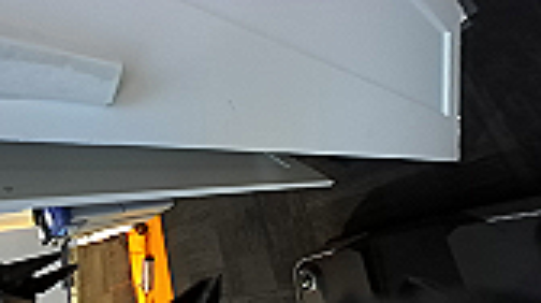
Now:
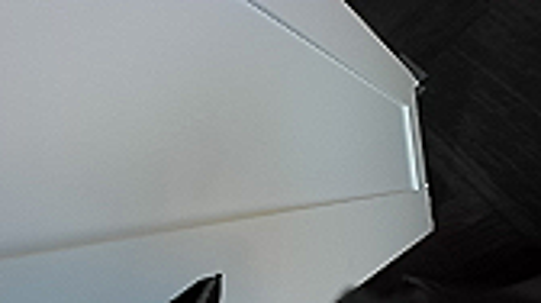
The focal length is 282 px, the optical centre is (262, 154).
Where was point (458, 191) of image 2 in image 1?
[470, 130]
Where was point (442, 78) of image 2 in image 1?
[493, 15]
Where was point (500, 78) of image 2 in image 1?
out of view
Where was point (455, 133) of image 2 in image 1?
[486, 74]
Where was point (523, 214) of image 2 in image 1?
[523, 158]
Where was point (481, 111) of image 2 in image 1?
[520, 54]
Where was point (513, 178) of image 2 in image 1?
[527, 125]
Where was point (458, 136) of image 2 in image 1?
[488, 78]
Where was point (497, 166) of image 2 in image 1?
[516, 110]
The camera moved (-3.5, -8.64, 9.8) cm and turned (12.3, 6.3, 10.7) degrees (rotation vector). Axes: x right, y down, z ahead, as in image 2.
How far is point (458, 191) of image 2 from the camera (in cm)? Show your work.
Same point in image 1: (470, 130)
Lens distortion: small
Without the rotation = (470, 130) rotated by (-12.3, -6.3, -10.7) degrees = (422, 157)
Parallax in x = 422 − 458 = -36 px
Pixels from centre = 422 − 262 = 160 px
Depth = (focal length × move right − pixels from centre × move ahead) ÷ parallax = (282 × (-3.5) − 160 × 9.8) ÷ (-36) = (-987 − 1568) ÷ (-36) = -2555 ÷ (-36) = 71.0 cm
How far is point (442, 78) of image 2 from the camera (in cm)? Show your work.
Same point in image 1: (493, 15)
Lens distortion: small
Without the rotation = (493, 15) rotated by (-12.3, -6.3, -10.7) degrees = (410, 60)
Parallax in x = 410 − 442 = -32 px
Pixels from centre = 410 − 262 = 148 px
Depth = (focal length × move right − pixels from centre × move ahead) ÷ parallax = (282 × (-3.5) − 148 × 9.8) ÷ (-32) = (-987 − 1450.4) ÷ (-32) = -2437.4 ÷ (-32) = 76.2 cm
